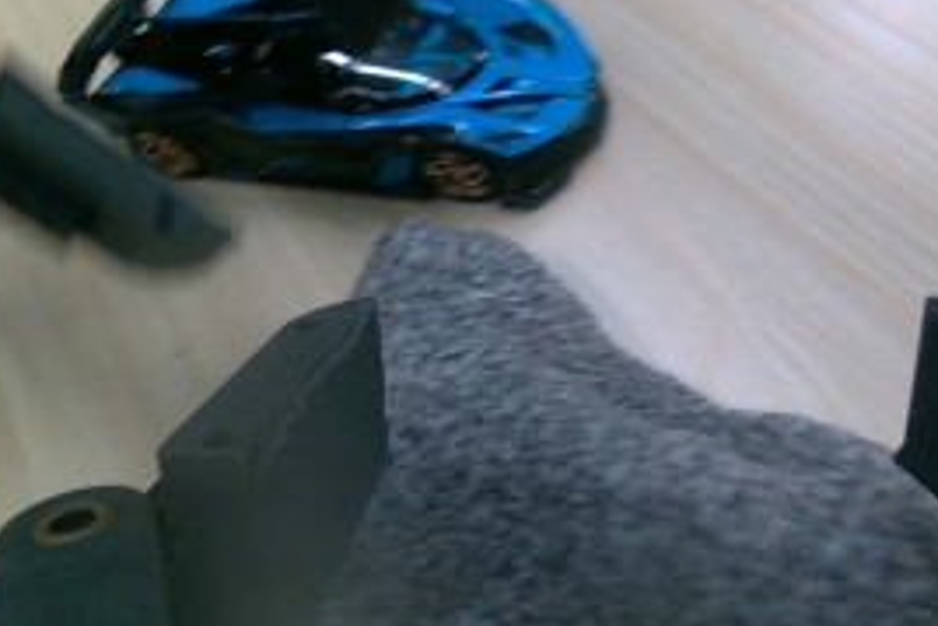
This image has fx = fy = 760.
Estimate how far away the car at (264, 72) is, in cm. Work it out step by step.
Physical size ≈ 15.3 cm
Endpoints: (73, 54), (603, 104)
Size in the image = √((603 − 73)² + (104 − 54)²) = 532 px
Depth = focal length × physical size / size in the image = 760 × 15.3 / 532 = 21.9 cm
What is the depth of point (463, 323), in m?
0.17
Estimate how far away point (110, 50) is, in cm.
22.2
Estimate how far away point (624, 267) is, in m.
0.19
